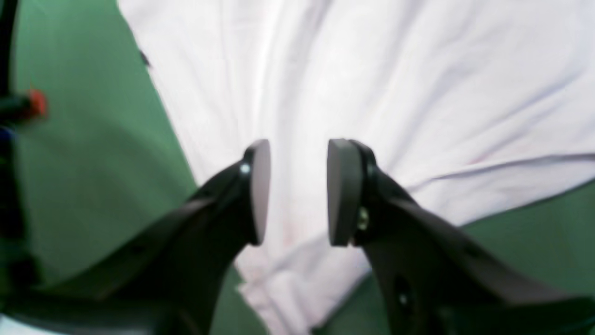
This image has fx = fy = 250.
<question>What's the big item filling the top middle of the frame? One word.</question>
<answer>Cloth</answer>
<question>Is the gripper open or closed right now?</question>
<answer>Partly open.</answer>
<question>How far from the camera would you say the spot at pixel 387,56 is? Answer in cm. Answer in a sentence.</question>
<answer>The distance from the camera to the spot at pixel 387,56 is 24.1 centimetres.</answer>
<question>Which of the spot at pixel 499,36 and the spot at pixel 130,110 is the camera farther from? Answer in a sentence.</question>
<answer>Between the spot at pixel 499,36 and the spot at pixel 130,110, the more distant from the lens is the spot at pixel 130,110.</answer>
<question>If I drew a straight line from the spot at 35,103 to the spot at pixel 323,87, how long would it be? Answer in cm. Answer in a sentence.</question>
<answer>The segment joining the spot at 35,103 and the spot at pixel 323,87 has a length of 36.0 centimetres.</answer>
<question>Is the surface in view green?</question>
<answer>Yes, the surface is a dark green.</answer>
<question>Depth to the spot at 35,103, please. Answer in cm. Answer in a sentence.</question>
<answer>Looking through the camera, the spot at 35,103 is about 31.0 centimetres away.</answer>
